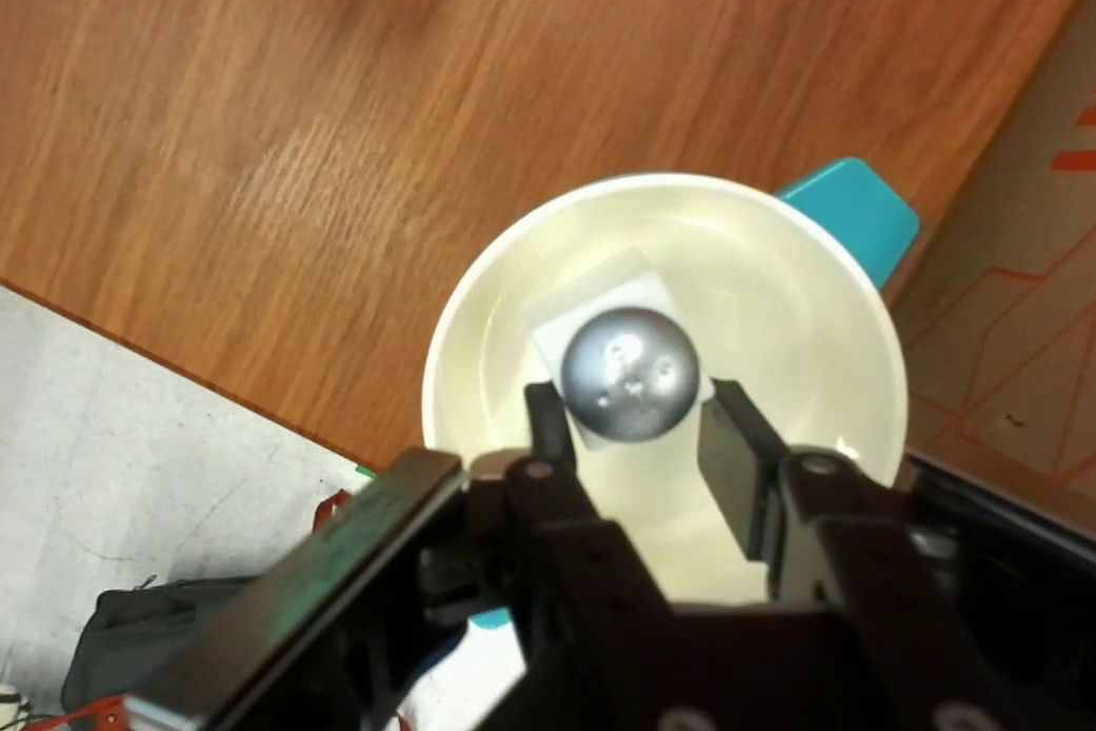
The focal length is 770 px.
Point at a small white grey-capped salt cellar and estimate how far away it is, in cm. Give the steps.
Pixel: (633, 374)
Edges: (595, 317), (664, 433)
Span in pixels = sqrt((664 - 595)^2 + (433 - 317)^2) = 135 px
Real span ≈ 2.8 cm
Distance from the camera = focal length * real span / span in pixels = 770 * 2.8 / 135 = 16.0 cm
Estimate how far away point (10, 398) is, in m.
1.056
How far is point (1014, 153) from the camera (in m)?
0.265
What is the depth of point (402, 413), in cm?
27.1
